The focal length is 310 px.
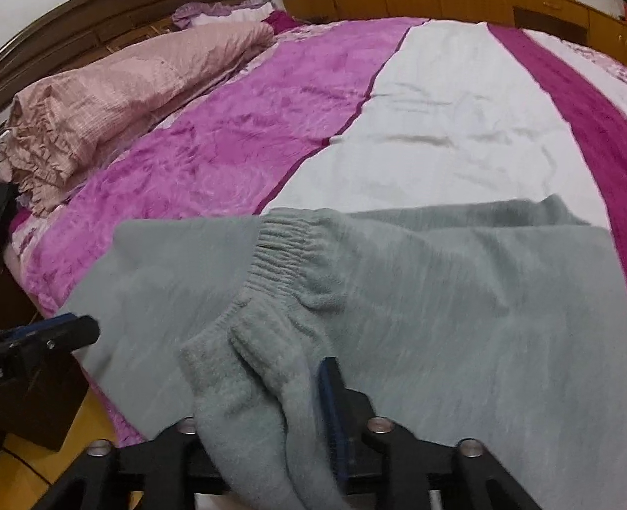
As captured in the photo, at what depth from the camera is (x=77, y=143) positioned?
1.355 ft

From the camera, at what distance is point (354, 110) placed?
1.220ft

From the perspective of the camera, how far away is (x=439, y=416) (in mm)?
107

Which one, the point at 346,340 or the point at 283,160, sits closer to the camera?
the point at 346,340

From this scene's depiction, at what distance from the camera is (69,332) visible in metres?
0.133

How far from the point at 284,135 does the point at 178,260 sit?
0.722ft

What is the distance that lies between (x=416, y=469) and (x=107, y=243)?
352mm

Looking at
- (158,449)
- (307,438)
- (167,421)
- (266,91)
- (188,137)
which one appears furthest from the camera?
(266,91)

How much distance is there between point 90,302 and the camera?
0.211m

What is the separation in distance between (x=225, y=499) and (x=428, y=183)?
0.254 metres

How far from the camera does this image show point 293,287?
14.1 centimetres

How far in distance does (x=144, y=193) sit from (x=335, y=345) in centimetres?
32.9

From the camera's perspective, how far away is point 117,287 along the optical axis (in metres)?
0.217

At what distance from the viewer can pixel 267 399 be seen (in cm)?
10.4

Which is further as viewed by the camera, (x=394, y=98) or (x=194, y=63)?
(x=194, y=63)

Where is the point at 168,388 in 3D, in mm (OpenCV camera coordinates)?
(-84, 76, 152)

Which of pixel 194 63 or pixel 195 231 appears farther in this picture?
pixel 194 63

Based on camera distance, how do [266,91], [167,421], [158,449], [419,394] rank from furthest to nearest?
[266,91]
[167,421]
[419,394]
[158,449]

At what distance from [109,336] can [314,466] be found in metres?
0.184

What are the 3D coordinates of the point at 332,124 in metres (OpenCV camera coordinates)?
(0.026, -0.161, 0.354)

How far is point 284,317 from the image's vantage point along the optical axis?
12.9 centimetres

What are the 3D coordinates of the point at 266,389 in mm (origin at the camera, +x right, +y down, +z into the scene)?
(-17, 50, 107)

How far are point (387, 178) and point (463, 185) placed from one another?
2.51 inches
